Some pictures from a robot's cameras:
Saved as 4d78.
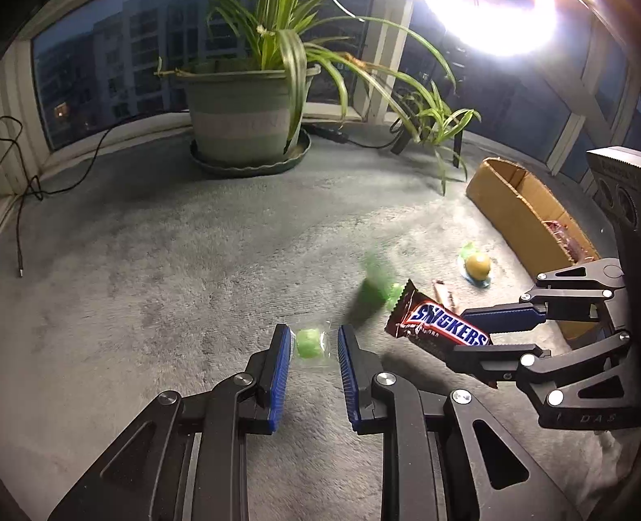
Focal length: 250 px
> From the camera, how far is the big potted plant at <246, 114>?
196 millimetres
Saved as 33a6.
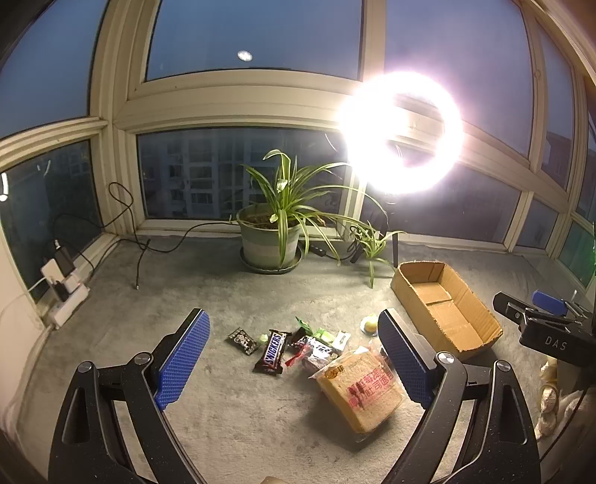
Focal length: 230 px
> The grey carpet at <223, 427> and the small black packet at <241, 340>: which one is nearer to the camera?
the grey carpet
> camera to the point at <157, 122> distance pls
466 millimetres
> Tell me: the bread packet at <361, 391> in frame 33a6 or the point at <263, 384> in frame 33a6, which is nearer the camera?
the bread packet at <361, 391> in frame 33a6
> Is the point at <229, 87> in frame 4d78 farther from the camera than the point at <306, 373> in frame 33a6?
nope
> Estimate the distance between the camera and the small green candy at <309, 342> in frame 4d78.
120 millimetres
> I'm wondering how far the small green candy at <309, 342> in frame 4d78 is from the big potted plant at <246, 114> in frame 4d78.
202 millimetres
